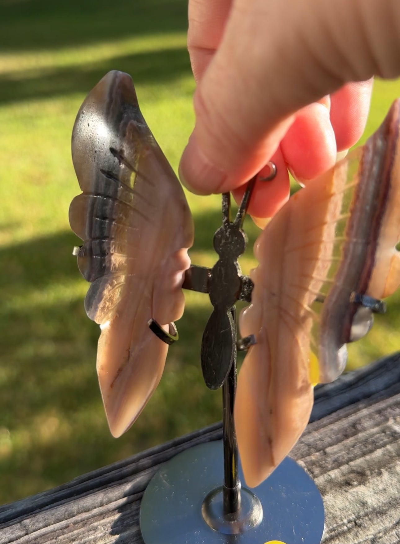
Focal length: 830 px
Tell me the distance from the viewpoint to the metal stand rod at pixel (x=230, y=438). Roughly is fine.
26 cm

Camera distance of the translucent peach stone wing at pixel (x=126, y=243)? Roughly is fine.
24 cm

